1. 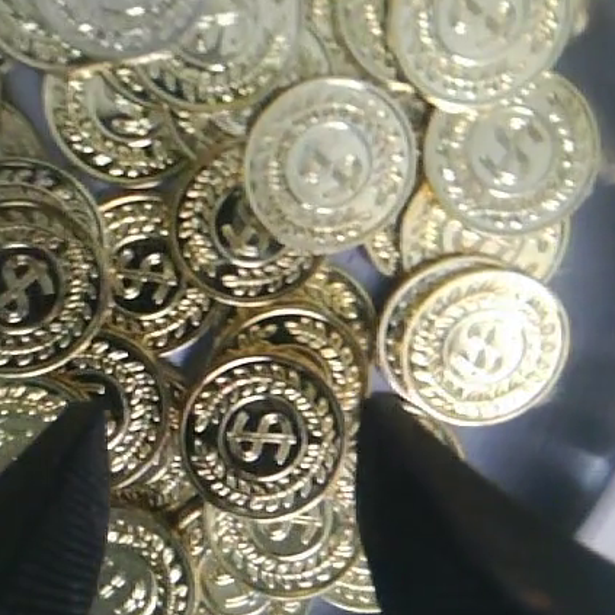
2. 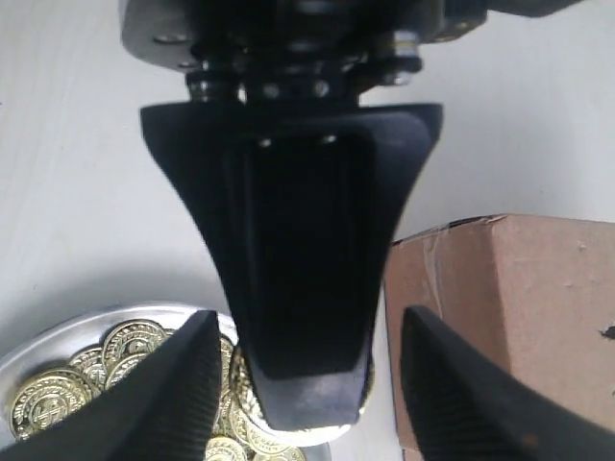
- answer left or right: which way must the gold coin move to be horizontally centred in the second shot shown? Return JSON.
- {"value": "right"}
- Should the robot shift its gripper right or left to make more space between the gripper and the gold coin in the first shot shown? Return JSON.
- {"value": "left"}
